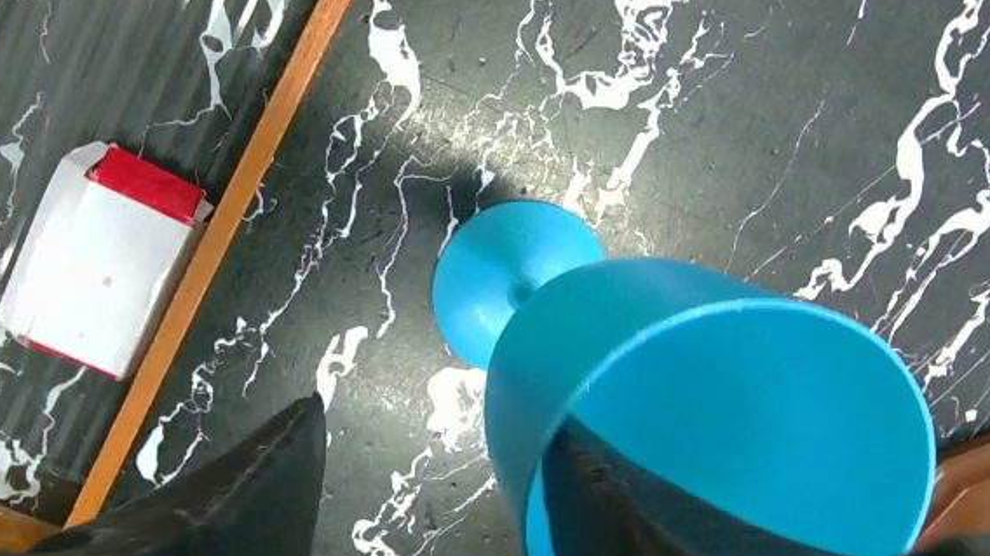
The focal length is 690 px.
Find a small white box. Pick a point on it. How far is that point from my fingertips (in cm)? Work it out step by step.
Where the fingertips would meet: pixel (430, 421), depth ≈ 14.9 cm
Small white box: pixel (105, 251), depth ≈ 23.8 cm
Forward = object depth − fingertip depth = 23.8 − 14.9 = 8.9 cm
Right of the fingertips ≈ -11.5 cm
Down from the fingertips ≈ -4.8 cm
Total distance = √(forward² + right² + down²) = √(8.9² + (-11.5)² + (-4.8)²) = 15.3 cm
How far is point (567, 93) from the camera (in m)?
0.260
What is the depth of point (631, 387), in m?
0.188
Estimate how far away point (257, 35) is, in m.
0.238
